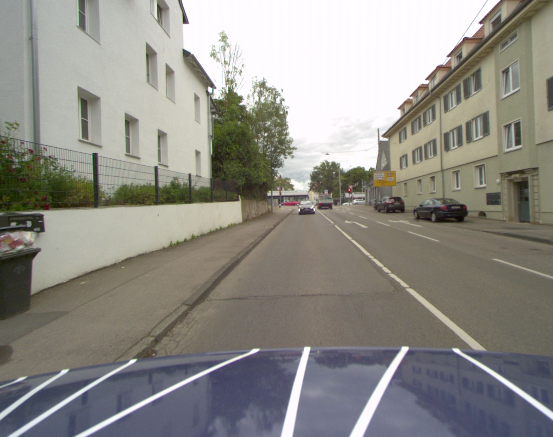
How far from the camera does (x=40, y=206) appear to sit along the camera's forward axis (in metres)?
5.67

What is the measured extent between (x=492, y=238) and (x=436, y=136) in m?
14.2

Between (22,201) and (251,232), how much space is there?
935cm

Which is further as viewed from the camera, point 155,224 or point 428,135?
point 428,135

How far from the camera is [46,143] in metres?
6.83

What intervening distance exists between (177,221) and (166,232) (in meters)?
0.92

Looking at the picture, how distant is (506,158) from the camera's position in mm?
13639

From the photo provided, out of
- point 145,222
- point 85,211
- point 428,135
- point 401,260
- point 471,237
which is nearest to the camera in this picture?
point 85,211

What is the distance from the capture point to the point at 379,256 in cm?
857

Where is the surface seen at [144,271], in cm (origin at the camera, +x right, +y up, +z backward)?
(-289, -115, -695)

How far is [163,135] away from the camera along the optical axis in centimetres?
1194

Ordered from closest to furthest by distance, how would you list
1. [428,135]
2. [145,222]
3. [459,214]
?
[145,222] → [459,214] → [428,135]

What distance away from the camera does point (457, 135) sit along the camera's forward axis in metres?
18.9

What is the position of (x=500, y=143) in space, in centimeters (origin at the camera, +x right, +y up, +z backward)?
(1197, 399, -1398)

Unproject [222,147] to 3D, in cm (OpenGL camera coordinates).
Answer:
(-374, 515, -2131)

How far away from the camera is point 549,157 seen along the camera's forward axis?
1127 cm

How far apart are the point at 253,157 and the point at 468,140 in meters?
14.3

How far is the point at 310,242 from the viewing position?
38.0 feet

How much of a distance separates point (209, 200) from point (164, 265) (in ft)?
27.0

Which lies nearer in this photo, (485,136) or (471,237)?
(471,237)

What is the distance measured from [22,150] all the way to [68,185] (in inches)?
39.1

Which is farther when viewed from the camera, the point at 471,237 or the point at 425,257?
the point at 471,237

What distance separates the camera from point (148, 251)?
27.5 feet
